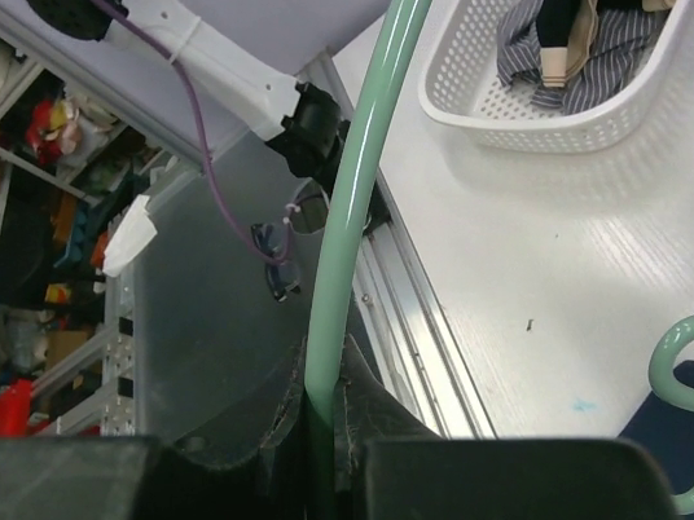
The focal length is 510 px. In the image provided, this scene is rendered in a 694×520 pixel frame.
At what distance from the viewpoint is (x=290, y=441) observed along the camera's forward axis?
7.4 centimetres

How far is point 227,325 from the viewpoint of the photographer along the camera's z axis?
0.721 m

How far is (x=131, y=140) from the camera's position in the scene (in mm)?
2391

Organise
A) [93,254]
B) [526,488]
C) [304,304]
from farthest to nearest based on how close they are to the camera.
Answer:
[93,254]
[304,304]
[526,488]

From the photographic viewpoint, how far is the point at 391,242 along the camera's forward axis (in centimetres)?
60.9

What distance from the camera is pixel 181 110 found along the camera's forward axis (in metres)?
0.844

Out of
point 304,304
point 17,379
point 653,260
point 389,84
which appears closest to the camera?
point 389,84

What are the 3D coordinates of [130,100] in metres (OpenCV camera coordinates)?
(-0.336, -0.247, 0.795)

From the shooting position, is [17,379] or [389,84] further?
[17,379]

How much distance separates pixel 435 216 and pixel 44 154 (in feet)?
6.943

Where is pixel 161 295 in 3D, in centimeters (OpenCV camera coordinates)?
(-31.1, 6.0, 85.3)

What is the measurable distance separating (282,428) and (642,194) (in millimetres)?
480

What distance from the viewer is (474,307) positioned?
514 millimetres

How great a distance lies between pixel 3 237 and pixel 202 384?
1.341m

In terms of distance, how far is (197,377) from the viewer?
0.715 m

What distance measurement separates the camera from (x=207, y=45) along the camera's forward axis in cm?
50.8

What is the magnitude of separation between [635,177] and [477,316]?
19.3cm

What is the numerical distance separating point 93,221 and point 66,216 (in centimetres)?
11.8

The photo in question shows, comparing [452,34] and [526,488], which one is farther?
[452,34]

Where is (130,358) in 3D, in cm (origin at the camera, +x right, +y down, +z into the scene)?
(-35.6, 16.3, 83.0)

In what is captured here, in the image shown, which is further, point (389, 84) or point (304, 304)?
point (304, 304)

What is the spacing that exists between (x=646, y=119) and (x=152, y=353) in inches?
28.66

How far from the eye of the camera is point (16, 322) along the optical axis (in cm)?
198.9
